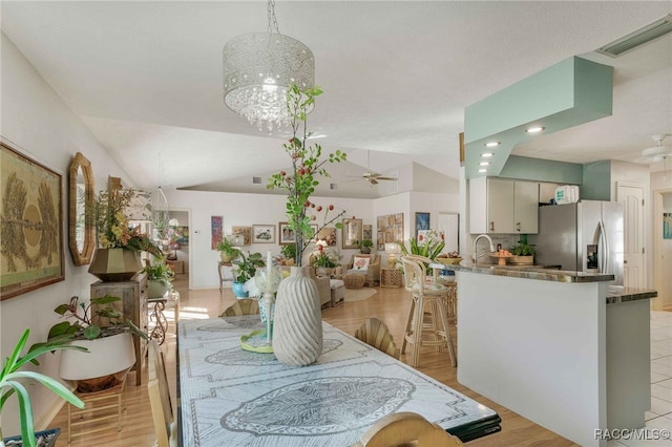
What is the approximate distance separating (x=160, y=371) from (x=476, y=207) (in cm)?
424

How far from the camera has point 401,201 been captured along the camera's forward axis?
32.5 feet

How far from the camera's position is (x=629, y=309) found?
2268mm

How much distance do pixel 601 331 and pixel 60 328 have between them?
3312mm

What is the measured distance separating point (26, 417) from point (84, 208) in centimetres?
290

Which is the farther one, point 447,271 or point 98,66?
point 447,271

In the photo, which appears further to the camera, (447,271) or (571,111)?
(447,271)

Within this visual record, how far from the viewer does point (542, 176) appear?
5.25 metres

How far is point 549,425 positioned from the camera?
2.31 meters

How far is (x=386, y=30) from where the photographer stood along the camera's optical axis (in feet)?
6.46

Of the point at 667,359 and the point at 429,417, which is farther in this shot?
the point at 667,359

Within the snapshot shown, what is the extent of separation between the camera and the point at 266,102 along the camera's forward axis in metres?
2.19

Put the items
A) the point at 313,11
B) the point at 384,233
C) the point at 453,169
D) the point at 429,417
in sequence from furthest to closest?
the point at 384,233 → the point at 453,169 → the point at 313,11 → the point at 429,417

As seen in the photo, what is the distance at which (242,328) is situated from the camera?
2104mm

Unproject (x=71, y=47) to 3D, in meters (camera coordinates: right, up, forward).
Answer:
(-1.53, 1.02, 2.08)

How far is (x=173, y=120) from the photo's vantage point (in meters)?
3.45

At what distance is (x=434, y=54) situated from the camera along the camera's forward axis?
2.24 m

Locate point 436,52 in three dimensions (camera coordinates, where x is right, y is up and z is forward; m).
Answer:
(0.62, 1.06, 2.22)

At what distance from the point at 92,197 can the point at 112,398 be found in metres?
1.95

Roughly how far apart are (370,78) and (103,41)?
1.65 meters

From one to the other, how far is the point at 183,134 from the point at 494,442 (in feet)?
16.6

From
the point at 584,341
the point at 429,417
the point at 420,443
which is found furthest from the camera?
the point at 584,341

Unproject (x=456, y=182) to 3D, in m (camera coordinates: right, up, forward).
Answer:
(3.37, 1.16, 10.06)
